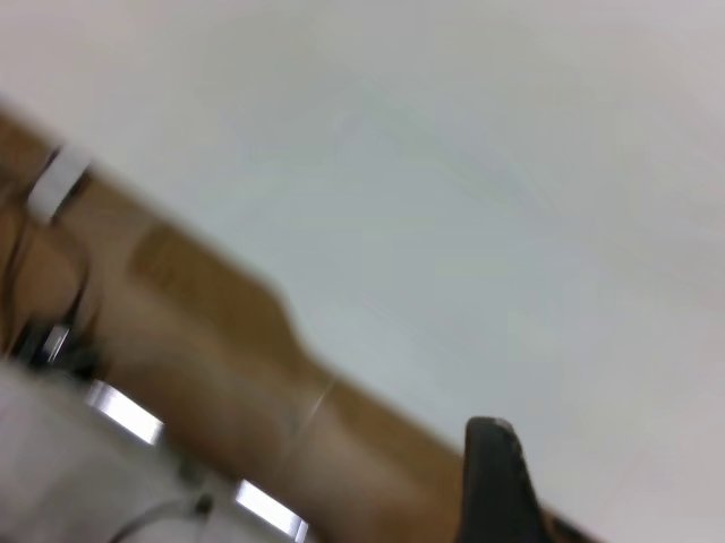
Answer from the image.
1. What's the camera depth reading for point (475, 292)?
Measured from the camera, point (475, 292) is 18.9 in away.
2. Please verify whether the lens is less than 9 in from point (400, 455).
No.
3. Q: distance between point (198, 501) and point (16, 136)?
Point (198, 501) and point (16, 136) sit about 11.8 in from each other.
4. What is the depth value of point (198, 501)?
The camera depth at point (198, 501) is 18.0 in.
5. How far away from the viewer does point (569, 122) sit?
The distance from the camera to point (569, 122) comes out to 19.6 in.
